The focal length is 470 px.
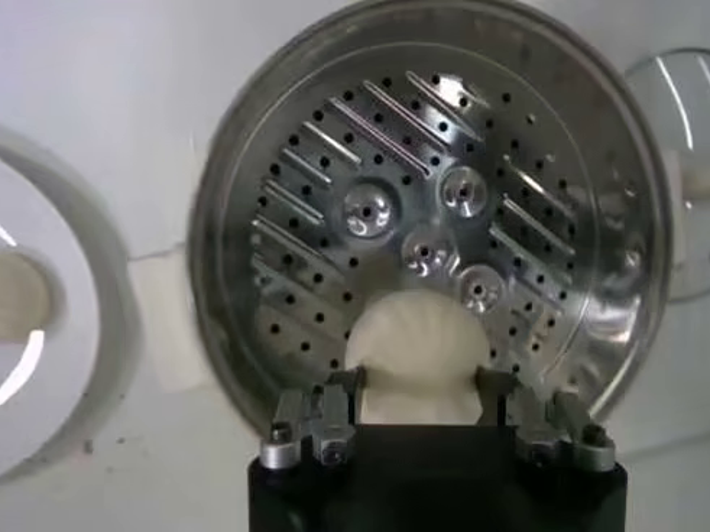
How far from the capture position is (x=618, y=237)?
1.057ft

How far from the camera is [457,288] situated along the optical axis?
1.106 feet

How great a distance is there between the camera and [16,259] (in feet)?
1.40

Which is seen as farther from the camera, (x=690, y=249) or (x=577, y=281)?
(x=690, y=249)

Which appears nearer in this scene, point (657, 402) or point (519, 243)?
point (519, 243)

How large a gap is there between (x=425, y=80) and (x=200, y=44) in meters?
0.23

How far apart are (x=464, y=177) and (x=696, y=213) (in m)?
0.37

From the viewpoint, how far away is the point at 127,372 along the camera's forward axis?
46.3 centimetres

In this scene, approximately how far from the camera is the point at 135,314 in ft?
1.50

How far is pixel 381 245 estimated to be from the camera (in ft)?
1.08

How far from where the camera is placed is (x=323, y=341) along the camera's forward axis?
330 mm

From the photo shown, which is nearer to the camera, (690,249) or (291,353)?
(291,353)

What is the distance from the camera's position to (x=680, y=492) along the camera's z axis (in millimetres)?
487

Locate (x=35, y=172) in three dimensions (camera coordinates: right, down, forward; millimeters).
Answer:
(-273, -80, 431)

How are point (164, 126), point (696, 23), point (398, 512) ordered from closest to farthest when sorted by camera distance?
point (398, 512) < point (164, 126) < point (696, 23)

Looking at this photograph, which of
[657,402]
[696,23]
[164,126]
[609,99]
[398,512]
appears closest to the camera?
[398,512]

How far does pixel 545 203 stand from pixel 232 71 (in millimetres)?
301

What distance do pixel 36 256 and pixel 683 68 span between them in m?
0.68

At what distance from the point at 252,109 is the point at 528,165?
0.20 meters

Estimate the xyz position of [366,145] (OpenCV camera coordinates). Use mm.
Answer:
(9, -81, 320)

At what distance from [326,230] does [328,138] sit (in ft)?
0.20

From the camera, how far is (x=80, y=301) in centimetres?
42.7

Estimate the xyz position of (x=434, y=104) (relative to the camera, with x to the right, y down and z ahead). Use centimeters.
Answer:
(5.6, -11.1, 32.4)
